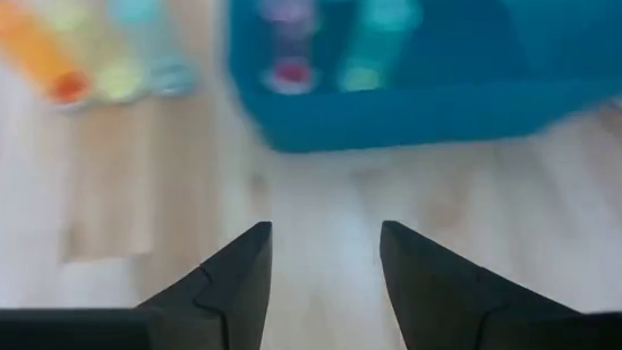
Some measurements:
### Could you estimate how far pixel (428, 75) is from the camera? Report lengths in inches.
8.9 in

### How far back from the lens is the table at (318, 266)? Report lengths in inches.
7.2 in

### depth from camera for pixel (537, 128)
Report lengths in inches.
7.9 in

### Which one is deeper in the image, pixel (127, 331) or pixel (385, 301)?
pixel (385, 301)

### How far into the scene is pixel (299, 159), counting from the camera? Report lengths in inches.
8.0 in

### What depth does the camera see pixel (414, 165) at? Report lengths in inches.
8.1 in

